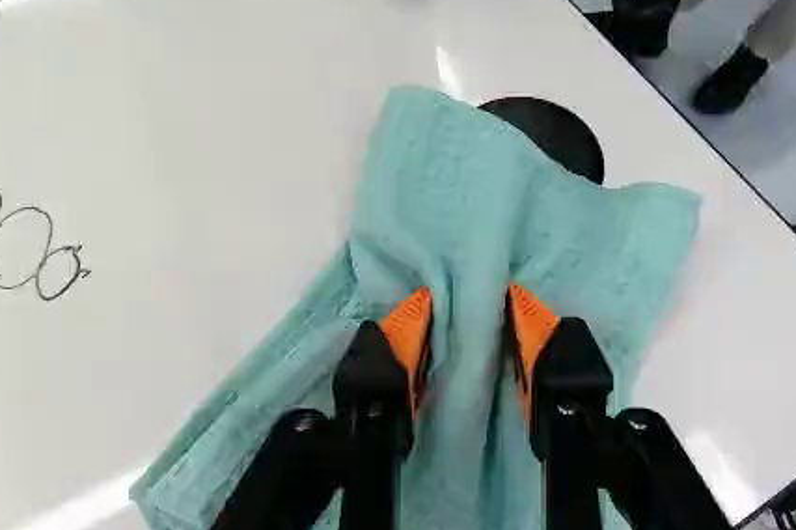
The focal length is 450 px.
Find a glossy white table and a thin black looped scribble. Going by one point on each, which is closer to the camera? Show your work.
Glossy white table: at (209, 155), depth ~ 25.4 cm
Thin black looped scribble: at (38, 252), depth ~ 23.0 cm
Compare the depths: 23.0 < 25.4
Answer: thin black looped scribble
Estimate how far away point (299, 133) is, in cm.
25.9
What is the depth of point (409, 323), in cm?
16.1
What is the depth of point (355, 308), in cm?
20.0
